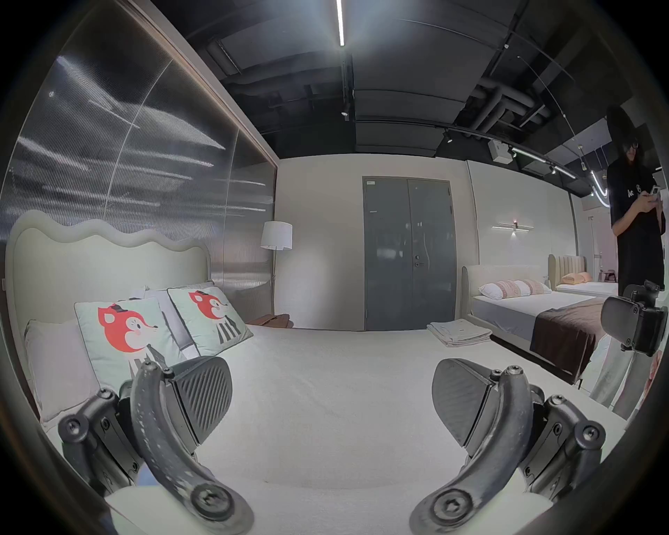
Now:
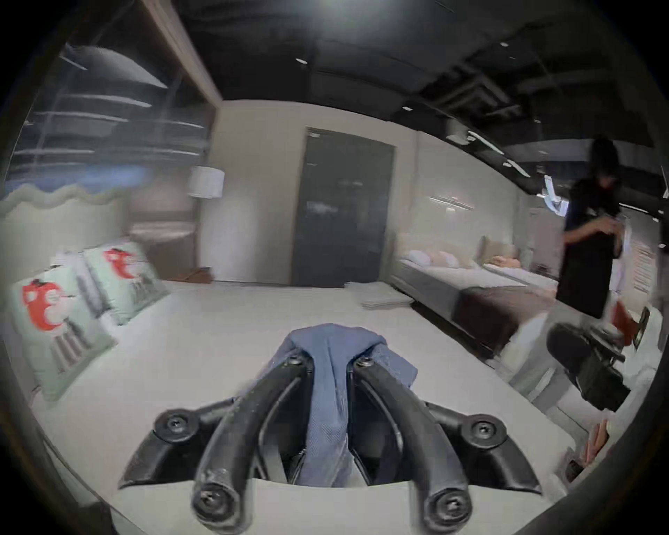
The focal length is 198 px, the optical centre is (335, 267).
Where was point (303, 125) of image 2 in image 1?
[359, 176]
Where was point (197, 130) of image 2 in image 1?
[260, 187]
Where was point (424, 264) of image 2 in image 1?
[498, 297]
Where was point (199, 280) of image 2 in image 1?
[280, 325]
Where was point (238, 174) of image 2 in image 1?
[307, 228]
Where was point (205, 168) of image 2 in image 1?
[274, 222]
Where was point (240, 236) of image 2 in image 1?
[314, 286]
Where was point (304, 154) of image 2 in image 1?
[366, 203]
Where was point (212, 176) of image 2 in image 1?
[281, 229]
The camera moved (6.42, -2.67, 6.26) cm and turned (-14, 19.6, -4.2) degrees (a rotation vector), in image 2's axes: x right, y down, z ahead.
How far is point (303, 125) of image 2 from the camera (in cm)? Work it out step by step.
In image 1: (359, 176)
Lens distortion: too large to triangulate
Depth ≈ 236.0 cm
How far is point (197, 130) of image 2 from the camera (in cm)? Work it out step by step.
In image 1: (260, 187)
Lens distortion: too large to triangulate
Depth ≈ 169.0 cm
